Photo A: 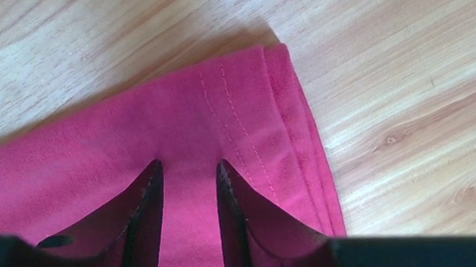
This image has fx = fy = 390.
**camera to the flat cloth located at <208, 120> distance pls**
13.8 centimetres.

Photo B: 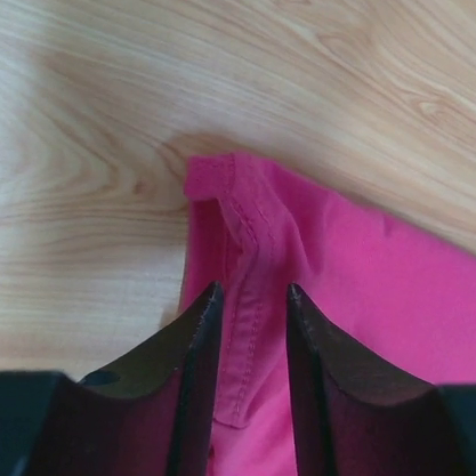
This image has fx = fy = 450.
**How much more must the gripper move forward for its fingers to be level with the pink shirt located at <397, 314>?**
3.5 centimetres.

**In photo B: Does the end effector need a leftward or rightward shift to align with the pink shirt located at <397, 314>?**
Right.

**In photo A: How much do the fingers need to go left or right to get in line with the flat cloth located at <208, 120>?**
0.6 centimetres right.

